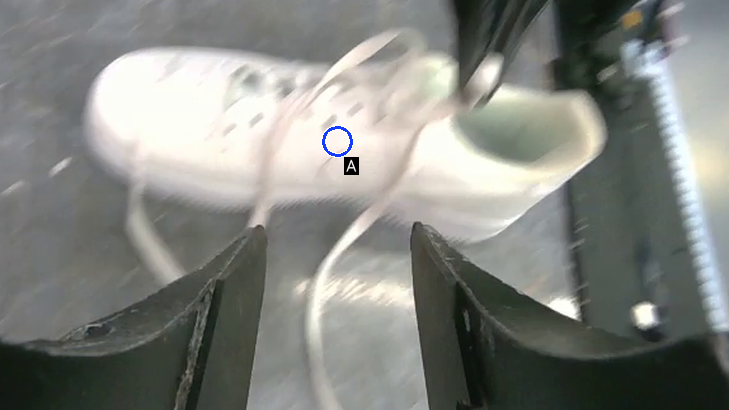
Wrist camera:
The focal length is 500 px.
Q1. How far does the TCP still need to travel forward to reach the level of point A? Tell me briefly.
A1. Around 99 mm forward.

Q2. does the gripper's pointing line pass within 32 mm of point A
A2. no

